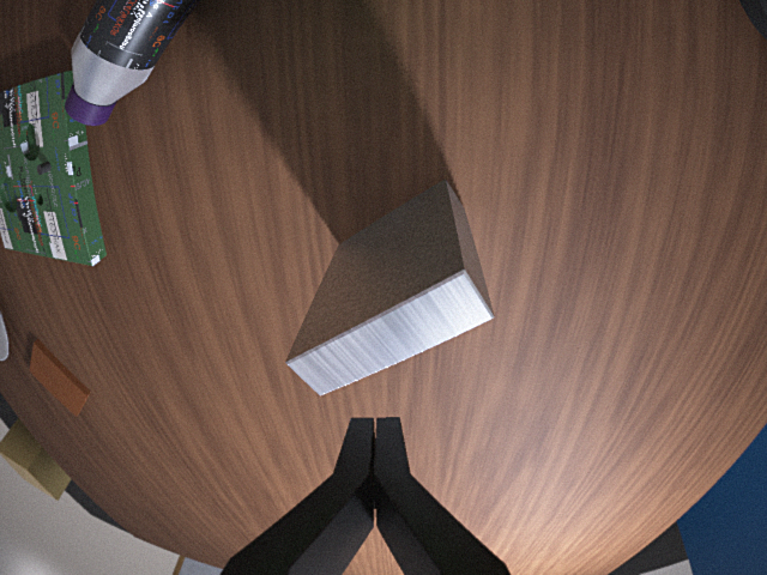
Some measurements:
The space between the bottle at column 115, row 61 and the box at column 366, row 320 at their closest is 0.14 m.
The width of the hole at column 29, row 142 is 0.03 m.
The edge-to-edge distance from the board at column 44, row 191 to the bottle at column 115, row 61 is 0.02 m.
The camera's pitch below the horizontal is 58°.
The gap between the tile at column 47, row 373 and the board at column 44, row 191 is 0.13 m.
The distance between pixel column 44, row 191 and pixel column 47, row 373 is 0.27 m.
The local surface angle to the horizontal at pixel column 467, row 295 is 1°.
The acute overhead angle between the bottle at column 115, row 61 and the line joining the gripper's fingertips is 41°.
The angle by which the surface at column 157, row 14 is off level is 60°.
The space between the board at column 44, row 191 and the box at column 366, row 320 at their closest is 0.18 m.
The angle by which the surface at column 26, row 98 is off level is 0°.
